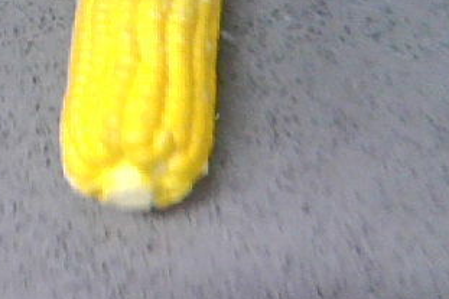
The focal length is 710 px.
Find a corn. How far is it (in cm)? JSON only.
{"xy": [140, 96], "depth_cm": 20.9}
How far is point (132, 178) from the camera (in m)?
0.214
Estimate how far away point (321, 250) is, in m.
0.241
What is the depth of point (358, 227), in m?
0.243
